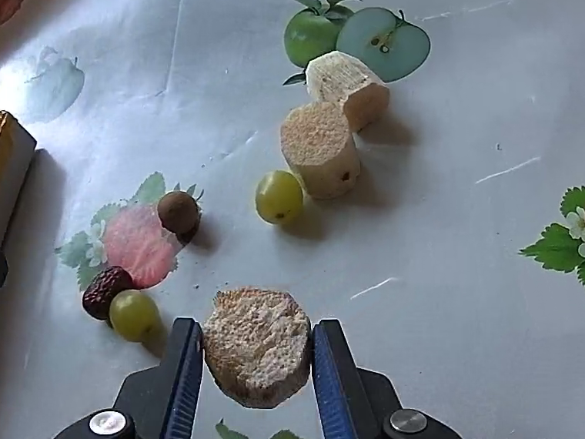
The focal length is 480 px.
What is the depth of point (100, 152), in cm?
30.6
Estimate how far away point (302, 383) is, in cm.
11.4
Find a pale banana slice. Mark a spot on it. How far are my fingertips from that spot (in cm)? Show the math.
Where the fingertips would meet: pixel (257, 341), depth ≈ 12.9 cm
Pale banana slice: pixel (257, 355), depth ≈ 11.6 cm
Ahead = object depth - fingertip depth = 11.6 - 12.9 = -1.3 cm
Right of the fingertips ≈ 0.0 cm
Down from the fingertips ≈ 0.0 cm
Distance = sqrt(ahead^2 + right^2 + down^2) = sqrt((-1.3)^2 + 0.0^2 + 0.0^2) = 1.3 cm
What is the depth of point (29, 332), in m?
0.248
